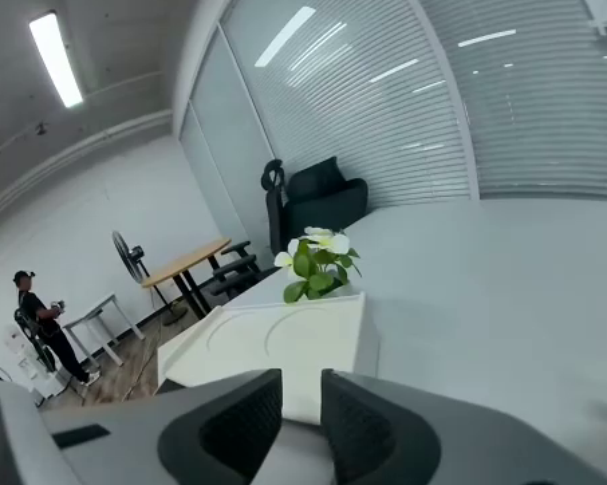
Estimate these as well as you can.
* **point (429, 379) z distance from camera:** 15.8 centimeters
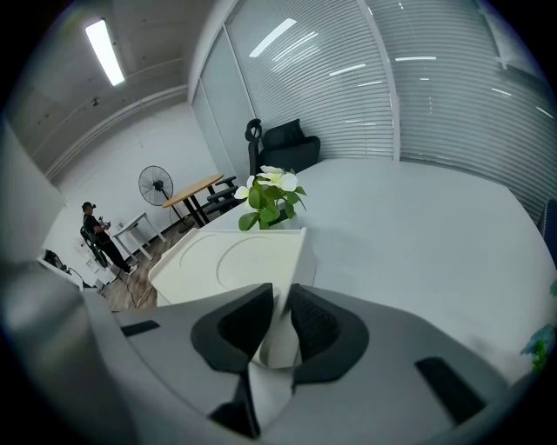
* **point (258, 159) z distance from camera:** 94.1 centimeters
